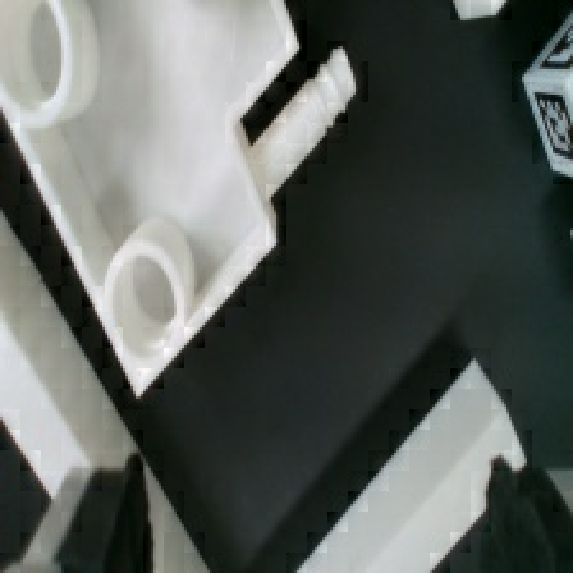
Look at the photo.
### How far is it from the ribbed peg @ 308,108 over to the surface at 298,392?
That's roughly 8.4 centimeters.

### How far is it from the surface at 85,336 over to the surface at 170,402?
That's roughly 4.5 centimeters.

### How far is it from the surface at 121,103 over to the surface at 52,175?
That's roughly 3.4 centimeters.

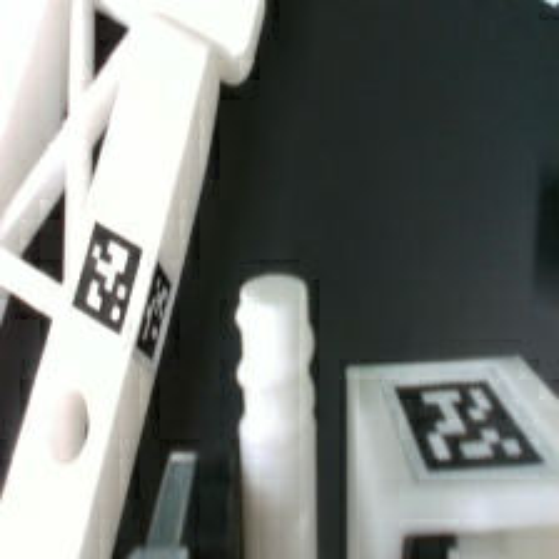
### How far is it from the surface at 38,240 over to the surface at 418,268?
That's roughly 17.4 centimeters.

### How far is it from the surface at 185,388 over to the surface at 76,36?
That's roughly 10.2 centimeters.

### How far is it from the surface at 442,173 over to the surface at 126,31?
That's roughly 16.1 centimeters.

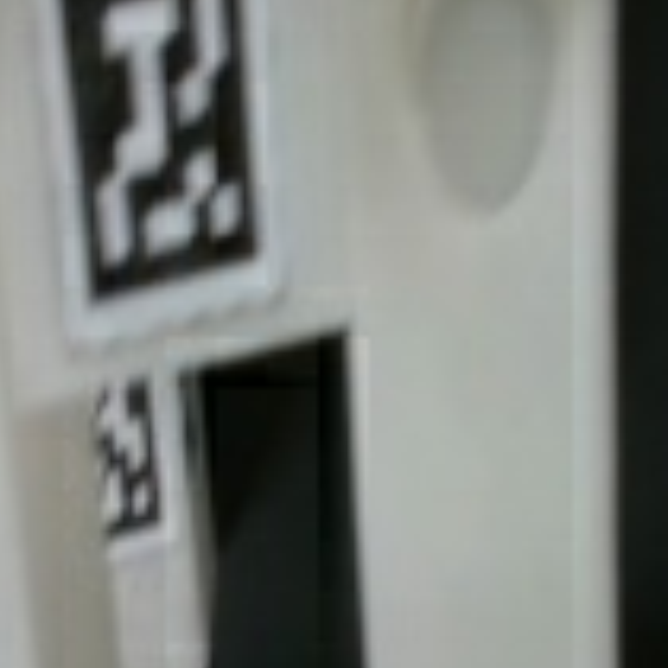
### How far is it from the tag @ 155,124 over to the surface at 658,601?
That's roughly 15.9 centimeters.

### How far is it from the surface at 244,467 over to the surface at 232,60?
That's roughly 11.9 centimeters.

### How far is it from the surface at 3,384 over to the surface at 512,302?
That's roughly 5.9 centimeters.

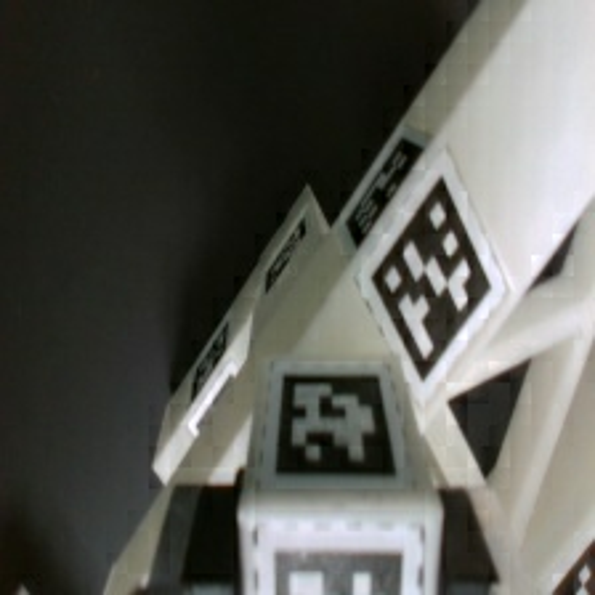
### How far is it from the surface at 575,463 over to the surface at 288,179?
That's roughly 12.4 centimeters.

### How far is it from the surface at 559,38 over to the surface at 208,325?
That's roughly 15.4 centimeters.

### How far is it from the surface at 537,500 over to the surface at 25,253?
That's roughly 21.0 centimeters.

